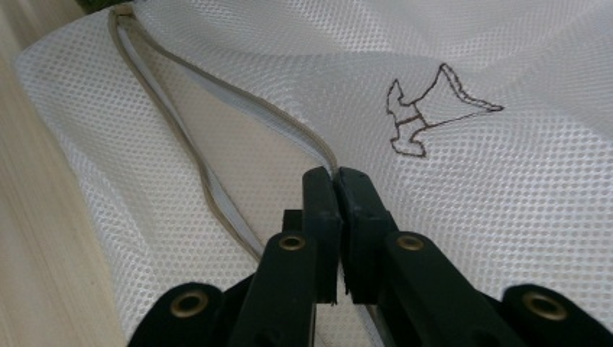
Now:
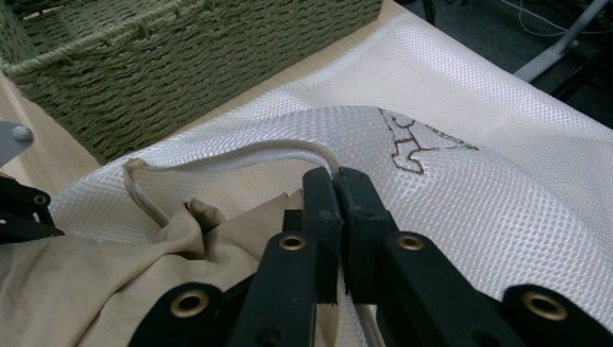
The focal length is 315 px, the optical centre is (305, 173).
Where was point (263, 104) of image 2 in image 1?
out of view
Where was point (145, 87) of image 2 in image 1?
out of view
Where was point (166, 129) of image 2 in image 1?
out of view
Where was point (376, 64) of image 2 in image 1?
out of view
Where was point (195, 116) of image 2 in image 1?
out of view
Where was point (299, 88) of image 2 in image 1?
out of view
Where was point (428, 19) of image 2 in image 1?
out of view
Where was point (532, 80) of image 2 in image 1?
out of view
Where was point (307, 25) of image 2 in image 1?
out of view
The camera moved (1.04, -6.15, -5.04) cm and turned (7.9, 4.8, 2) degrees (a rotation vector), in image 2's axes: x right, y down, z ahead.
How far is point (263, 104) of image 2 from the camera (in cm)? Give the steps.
Same point in image 1: out of view, so can't triangulate
Depth ≈ 33.5 cm
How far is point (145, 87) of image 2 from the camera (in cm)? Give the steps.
Same point in image 1: out of view, so can't triangulate
Depth ≈ 25.9 cm
